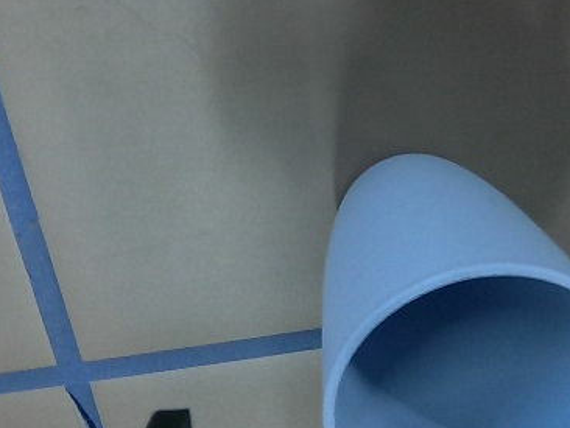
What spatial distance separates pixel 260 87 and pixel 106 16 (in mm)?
54

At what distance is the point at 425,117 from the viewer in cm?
25.0

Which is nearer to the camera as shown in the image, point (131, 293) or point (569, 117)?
point (569, 117)

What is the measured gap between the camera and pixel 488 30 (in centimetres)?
23.6

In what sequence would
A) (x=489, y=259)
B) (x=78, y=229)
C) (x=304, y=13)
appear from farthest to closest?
(x=78, y=229), (x=304, y=13), (x=489, y=259)

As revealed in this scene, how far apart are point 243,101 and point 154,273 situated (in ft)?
0.248

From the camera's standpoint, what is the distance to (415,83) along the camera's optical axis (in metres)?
0.244

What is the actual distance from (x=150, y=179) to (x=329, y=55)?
3.04 inches

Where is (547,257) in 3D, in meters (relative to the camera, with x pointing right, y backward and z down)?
(0.062, -0.167, 0.010)

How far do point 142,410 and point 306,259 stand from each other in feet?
0.314

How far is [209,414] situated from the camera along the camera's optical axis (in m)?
0.307

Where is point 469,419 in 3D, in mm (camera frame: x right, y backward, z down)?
(53, -207, 59)

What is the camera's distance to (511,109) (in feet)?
0.817

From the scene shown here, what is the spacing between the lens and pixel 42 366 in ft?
0.966

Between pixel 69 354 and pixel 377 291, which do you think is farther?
pixel 69 354

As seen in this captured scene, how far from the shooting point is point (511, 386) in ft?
0.685

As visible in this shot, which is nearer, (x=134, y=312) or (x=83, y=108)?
(x=83, y=108)

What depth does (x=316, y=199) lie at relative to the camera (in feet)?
0.866

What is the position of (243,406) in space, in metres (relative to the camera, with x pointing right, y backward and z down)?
(-0.017, -0.306, 0.080)

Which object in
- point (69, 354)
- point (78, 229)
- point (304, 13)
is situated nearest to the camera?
point (304, 13)

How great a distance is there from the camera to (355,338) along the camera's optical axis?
15.6 cm

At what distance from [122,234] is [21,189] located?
0.038 m

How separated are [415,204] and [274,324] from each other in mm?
108
